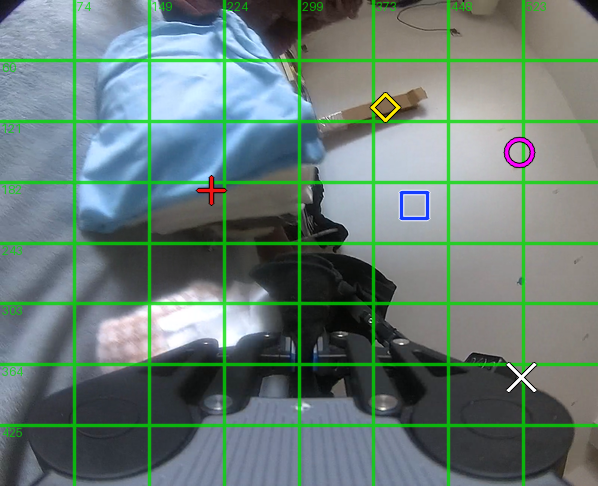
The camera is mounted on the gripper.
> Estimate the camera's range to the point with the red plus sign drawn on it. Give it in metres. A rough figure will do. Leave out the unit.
0.2
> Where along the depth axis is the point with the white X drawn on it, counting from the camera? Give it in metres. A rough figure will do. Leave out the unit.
1.2
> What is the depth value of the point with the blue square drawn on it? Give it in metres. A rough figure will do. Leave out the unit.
1.3
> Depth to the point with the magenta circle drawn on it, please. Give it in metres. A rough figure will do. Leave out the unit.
1.2
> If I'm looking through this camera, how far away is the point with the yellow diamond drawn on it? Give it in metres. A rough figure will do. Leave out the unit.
1.3
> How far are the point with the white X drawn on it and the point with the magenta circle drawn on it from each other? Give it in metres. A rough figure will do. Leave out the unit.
1.4
